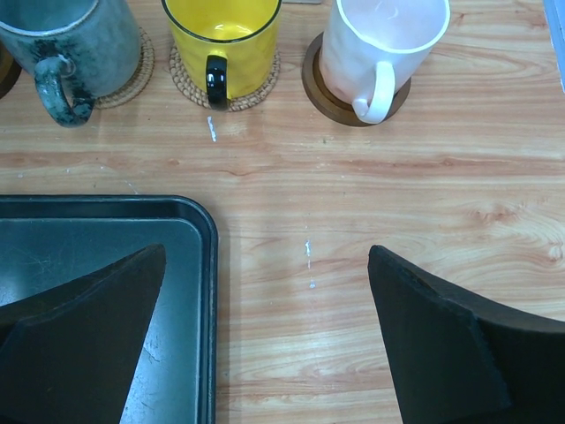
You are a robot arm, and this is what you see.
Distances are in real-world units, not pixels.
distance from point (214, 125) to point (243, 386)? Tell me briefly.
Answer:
Close to 22.9 cm.
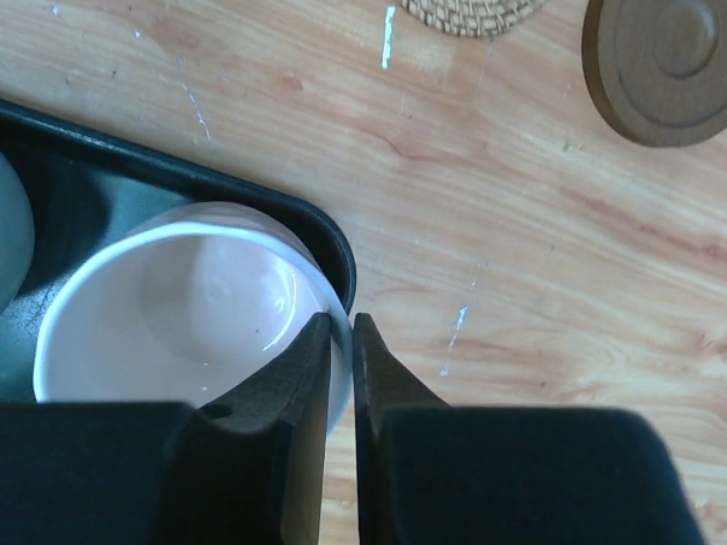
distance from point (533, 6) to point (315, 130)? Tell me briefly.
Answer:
Close to 11.7 cm.
